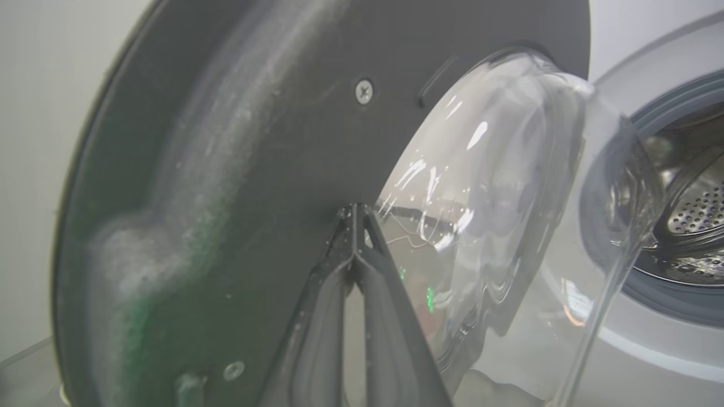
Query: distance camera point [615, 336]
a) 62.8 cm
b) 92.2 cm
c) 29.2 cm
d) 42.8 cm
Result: d) 42.8 cm
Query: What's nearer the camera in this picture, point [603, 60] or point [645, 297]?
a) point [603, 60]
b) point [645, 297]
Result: a) point [603, 60]
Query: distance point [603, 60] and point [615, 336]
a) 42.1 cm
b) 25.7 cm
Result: a) 42.1 cm
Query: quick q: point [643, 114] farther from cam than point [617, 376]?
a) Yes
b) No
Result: b) No
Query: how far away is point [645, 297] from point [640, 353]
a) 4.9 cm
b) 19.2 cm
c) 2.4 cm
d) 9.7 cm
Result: d) 9.7 cm
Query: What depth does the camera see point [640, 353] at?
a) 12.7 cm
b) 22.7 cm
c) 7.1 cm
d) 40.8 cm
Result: d) 40.8 cm
